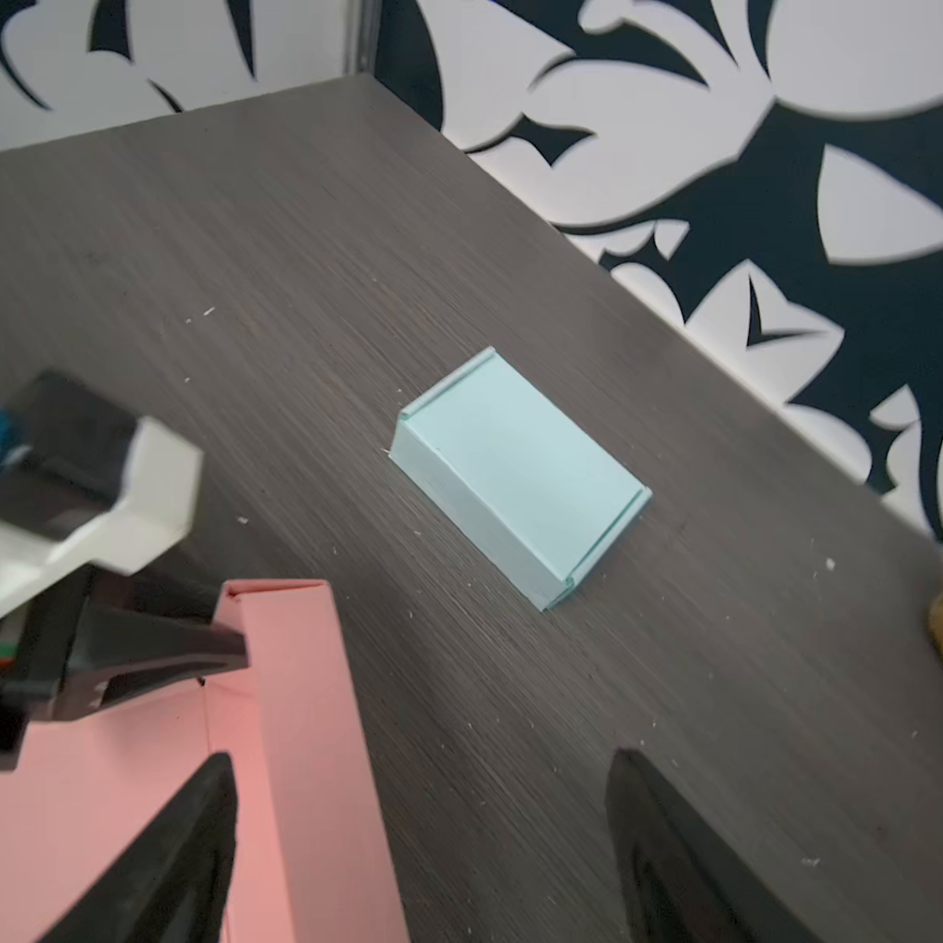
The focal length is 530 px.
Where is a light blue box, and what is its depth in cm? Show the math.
Position in the image: (532, 489)
Edge pixels: (432, 387), (601, 557)
Span in pixels = sqrt((601 - 432)^2 + (557 - 387)^2) = 240 px
True span: about 15.4 cm
Distance from the camera = focal length * true span / span in pixels = 530 * 15.4 / 240 = 34.0 cm
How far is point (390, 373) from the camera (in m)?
0.42
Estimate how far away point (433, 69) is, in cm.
64.3
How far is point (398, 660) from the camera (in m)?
0.31
